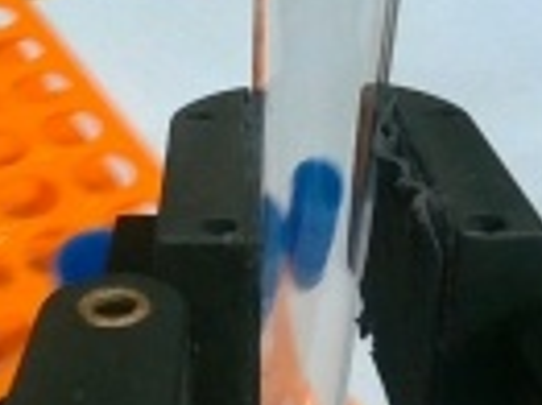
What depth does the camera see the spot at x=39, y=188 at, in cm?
24.5 centimeters from the camera.

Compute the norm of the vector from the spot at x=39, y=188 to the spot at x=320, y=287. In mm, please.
Looks like 172 millimeters.

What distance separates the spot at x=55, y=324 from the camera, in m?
0.070 meters from the camera.

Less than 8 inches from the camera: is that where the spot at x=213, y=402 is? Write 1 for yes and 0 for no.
1

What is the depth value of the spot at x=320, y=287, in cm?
Depth: 8.8 centimeters.

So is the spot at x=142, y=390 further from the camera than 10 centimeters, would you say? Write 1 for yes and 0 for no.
0

